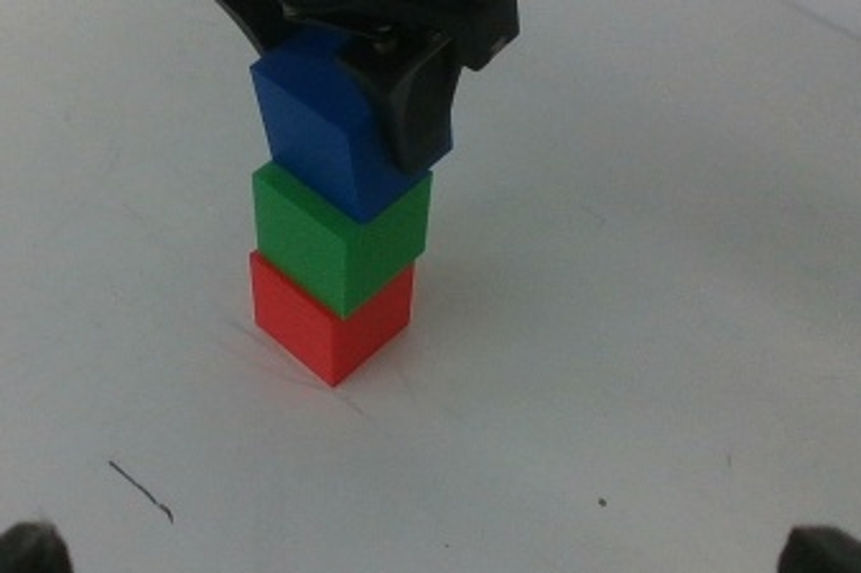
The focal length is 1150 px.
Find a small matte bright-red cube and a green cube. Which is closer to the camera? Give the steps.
Small matte bright-red cube: at (329, 342), depth ≈ 48.3 cm
Green cube: at (342, 255), depth ≈ 43.0 cm
Comparison: 43.0 < 48.3
Answer: green cube
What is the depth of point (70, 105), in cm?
59.5
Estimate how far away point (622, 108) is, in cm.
60.4
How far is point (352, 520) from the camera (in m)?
0.471
